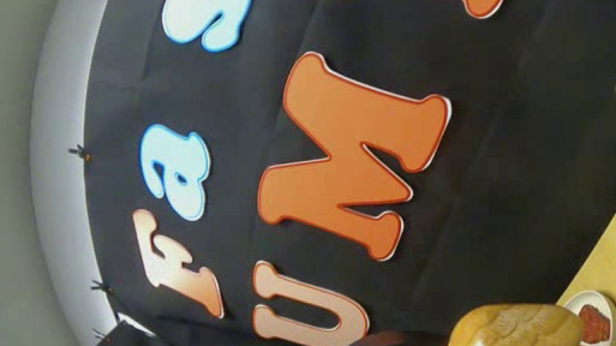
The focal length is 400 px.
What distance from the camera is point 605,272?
0.518 m

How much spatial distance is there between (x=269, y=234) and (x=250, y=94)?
353 millimetres

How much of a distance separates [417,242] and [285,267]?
1.111 ft

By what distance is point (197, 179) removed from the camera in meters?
0.896

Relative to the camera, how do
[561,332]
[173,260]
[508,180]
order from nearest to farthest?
[561,332] < [508,180] < [173,260]

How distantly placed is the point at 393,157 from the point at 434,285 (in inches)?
13.44

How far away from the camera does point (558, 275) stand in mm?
645

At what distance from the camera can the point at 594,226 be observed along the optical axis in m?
0.579

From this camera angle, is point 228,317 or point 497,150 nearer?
point 497,150

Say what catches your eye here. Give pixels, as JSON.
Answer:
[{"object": "small plate", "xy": [592, 329]}]

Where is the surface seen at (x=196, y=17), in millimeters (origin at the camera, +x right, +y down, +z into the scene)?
(-269, -353, 731)

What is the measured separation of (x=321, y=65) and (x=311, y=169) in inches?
8.90

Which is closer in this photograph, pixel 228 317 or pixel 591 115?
pixel 591 115

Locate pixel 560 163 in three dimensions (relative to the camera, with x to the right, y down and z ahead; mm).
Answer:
(442, -20, 567)

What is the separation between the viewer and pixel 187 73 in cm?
79.3

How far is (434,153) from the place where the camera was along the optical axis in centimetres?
65.0

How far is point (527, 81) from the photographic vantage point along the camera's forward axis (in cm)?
54.2

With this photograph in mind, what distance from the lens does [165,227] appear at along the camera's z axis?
3.341ft
